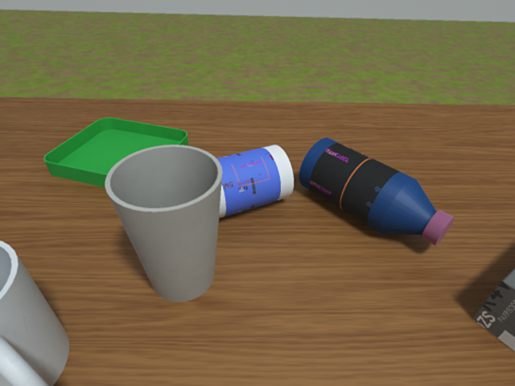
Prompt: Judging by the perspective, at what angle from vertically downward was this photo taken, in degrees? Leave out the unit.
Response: 51

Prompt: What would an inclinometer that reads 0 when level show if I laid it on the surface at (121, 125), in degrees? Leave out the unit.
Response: 90

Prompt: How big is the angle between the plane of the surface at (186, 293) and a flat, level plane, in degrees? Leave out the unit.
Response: 84

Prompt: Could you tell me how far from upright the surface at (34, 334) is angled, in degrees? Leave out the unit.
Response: 0

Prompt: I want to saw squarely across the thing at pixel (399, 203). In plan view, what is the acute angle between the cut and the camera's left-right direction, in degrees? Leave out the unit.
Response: 44

